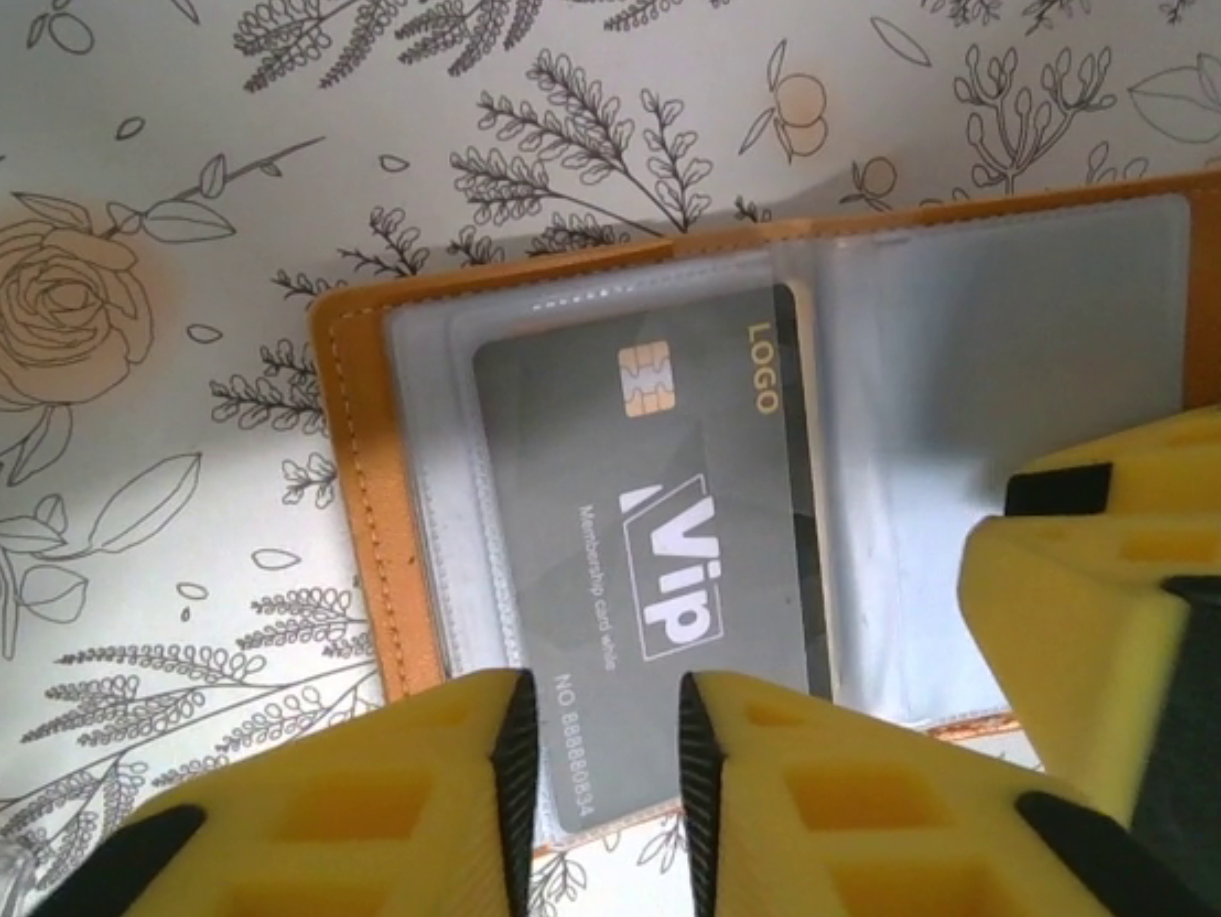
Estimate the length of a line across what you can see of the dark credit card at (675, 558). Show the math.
Real size ≈ 5.2 cm
Opposite edges: (516, 586), (813, 535)
Apparent size = √((813 - 516)² + (586 - 535)²) = 301 px
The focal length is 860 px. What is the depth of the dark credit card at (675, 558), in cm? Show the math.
Depth = focal length · real size / apparent size = 860 · 5.2 / 301 = 14.9 cm
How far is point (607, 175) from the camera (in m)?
0.139
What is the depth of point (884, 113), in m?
0.150
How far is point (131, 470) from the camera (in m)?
0.127
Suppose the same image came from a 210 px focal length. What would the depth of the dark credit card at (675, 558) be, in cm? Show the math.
Depth = focal length · real size / apparent size = 210 · 5.2 / 301 = 3.6 cm
